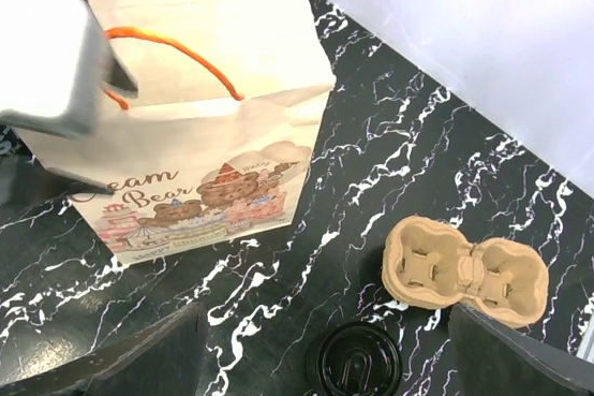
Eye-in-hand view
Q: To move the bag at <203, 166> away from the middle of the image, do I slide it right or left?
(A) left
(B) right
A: (A)
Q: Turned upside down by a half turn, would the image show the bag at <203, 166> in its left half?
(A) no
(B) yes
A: (A)
